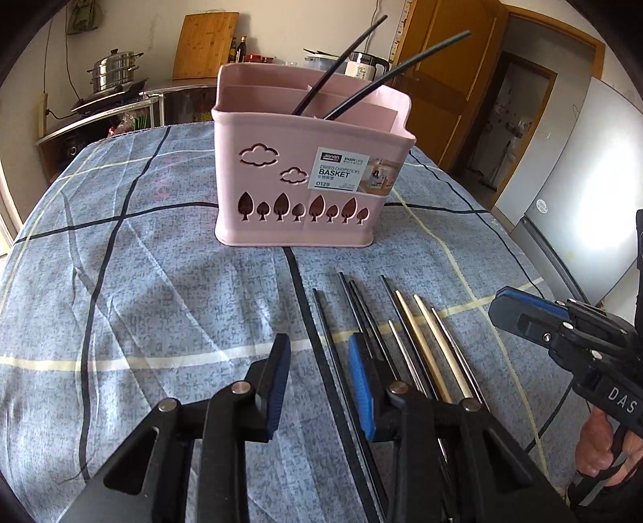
From this vantage point, how far off is the pink divided basket near (306, 200)?
About 183 mm.
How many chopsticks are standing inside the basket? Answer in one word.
Two
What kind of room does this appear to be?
It appears to be a kitchen.
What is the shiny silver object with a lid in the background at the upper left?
It is a metal cooking pot.
